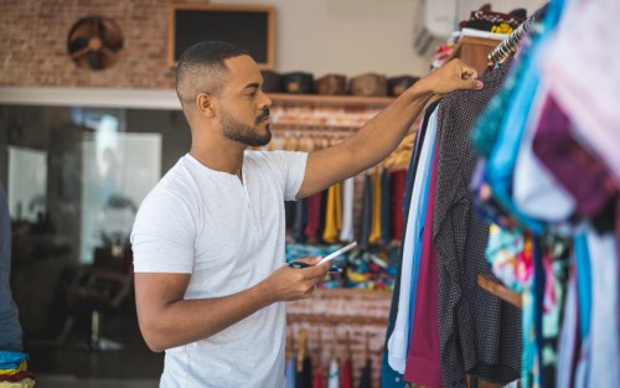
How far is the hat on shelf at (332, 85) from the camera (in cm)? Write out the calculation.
Endpoints: (315, 84), (346, 84)
True size ≈ 22.6 cm
Size in the image = 346 − 315 = 31 px
Focal length ≈ 670 px
Depth = focal length × true size ÷ size in the image = 670 × 22.6 ÷ 31 = 488.5 cm
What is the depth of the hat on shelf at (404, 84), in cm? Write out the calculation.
Endpoints: (387, 84), (419, 79)
True size ≈ 23.6 cm
Size in the image = √((419 − 387)² + (84 − 79)²) = 32 px
Depth = focal length × true size ÷ size in the image = 670 × 23.6 ÷ 32 = 494.1 cm
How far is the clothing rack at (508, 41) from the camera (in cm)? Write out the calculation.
Endpoints: (534, 17), (487, 64)
True size ≈ 18.1 cm
Size in the image = √((534 − 487)² + (64 − 17)²) = 66 px
Depth = focal length × true size ÷ size in the image = 670 × 18.1 ÷ 66 = 183.7 cm
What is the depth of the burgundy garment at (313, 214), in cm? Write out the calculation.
Endpoints: (315, 193), (310, 241)
True size ≈ 33.6 cm
Size in the image = √((315 − 310)² + (241 − 193)²) = 48 px
Depth = focal length × true size ÷ size in the image = 670 × 33.6 ÷ 48 = 469.0 cm
